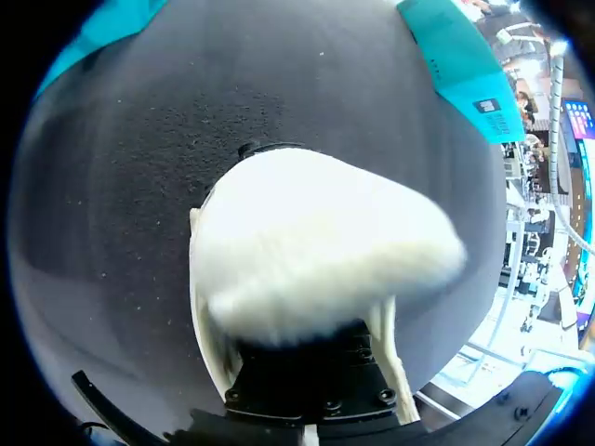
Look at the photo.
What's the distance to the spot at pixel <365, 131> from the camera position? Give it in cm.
Somewhere near 16.0 centimeters.
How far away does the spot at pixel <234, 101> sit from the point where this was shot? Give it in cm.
Looks like 11.3 centimeters.
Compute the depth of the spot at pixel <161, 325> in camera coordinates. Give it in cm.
It's 10.2 centimeters away.
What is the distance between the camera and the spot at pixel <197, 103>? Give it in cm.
I'd estimate 10.2 centimeters.
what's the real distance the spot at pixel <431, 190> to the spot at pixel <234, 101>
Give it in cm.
About 23.2 centimeters.
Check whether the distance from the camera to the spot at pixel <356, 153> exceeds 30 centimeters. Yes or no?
no
